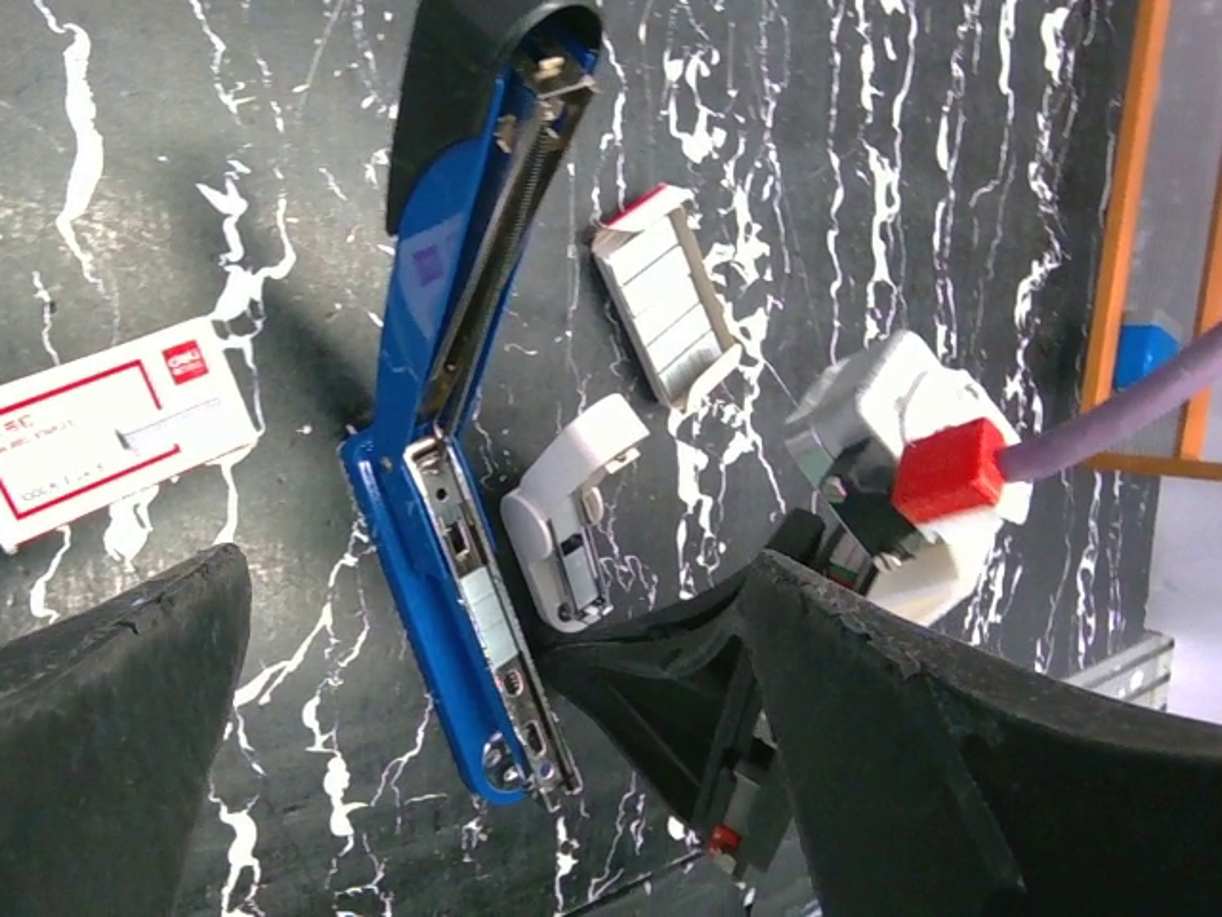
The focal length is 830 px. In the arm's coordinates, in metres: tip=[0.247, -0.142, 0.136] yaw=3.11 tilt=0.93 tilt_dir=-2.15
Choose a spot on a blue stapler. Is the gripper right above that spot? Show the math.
Blue stapler: pixel (497, 90)
Going straight down, the gripper lands at: (269, 483)
Offset right in the image ≈ -0.001 m
Offset up in the image ≈ 0.082 m
Image right, in the arm's axes = (cos(yaw), sin(yaw)) = (cos(3.11), sin(3.11)) = (-1.000, 0.032)
Image up, in the arm's axes = (-sin(yaw), cos(yaw)) = (-0.032, -1.000)
Move = offset right × image right + offset up × image up = -0.001 × (-1.000, 0.032) + 0.082 × (-0.032, -1.000) = (-0.002, -0.082) m
Target = tip + move = (0.247, -0.142) + (-0.002, -0.082) = (0.245, -0.224) m
Length of the move = √((-0.002)² + (-0.082)²) = 0.082 m
Lined up (within 0.02 m)? 0.082 ≥ 0.02, so no
